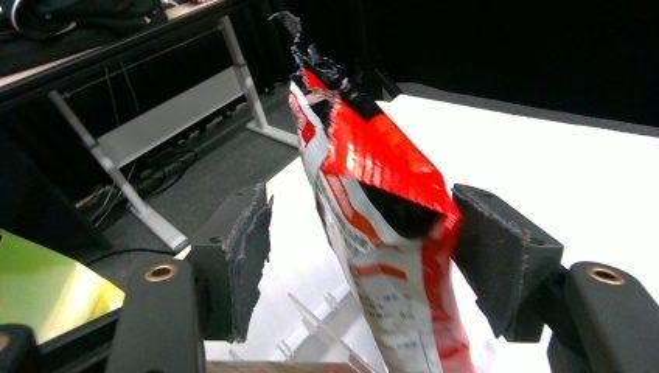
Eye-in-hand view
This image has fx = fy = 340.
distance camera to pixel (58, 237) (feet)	4
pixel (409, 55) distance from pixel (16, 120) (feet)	6
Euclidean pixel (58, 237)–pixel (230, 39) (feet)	3
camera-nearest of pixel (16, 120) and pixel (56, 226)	pixel (56, 226)
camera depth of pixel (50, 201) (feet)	4
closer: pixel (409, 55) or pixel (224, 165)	pixel (409, 55)
